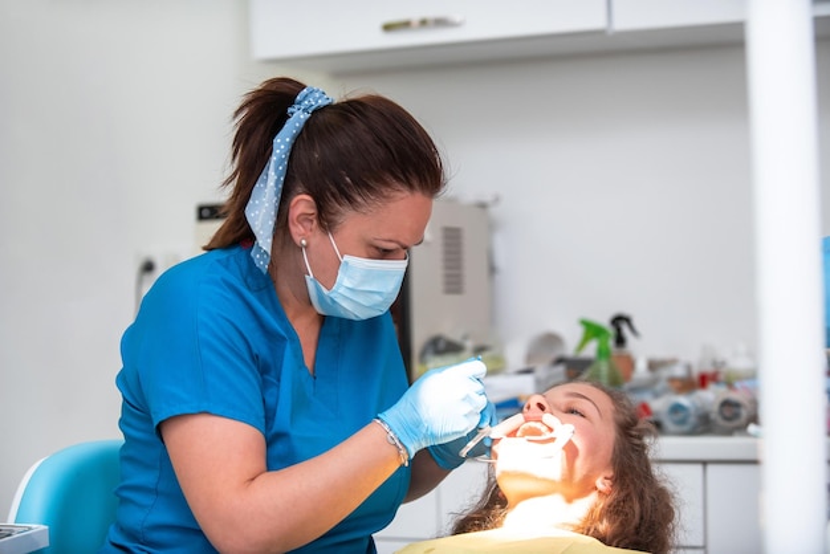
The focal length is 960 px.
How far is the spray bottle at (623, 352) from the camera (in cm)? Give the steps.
Edges: (621, 312), (626, 382)
Actual span ~ 18.1 cm
Span in the image = sqrt((626 - 621)**2 + (382 - 312)**2) = 70 px
Depth = focal length * actual span / span in the image = 960 * 18.1 / 70 = 248.2 cm
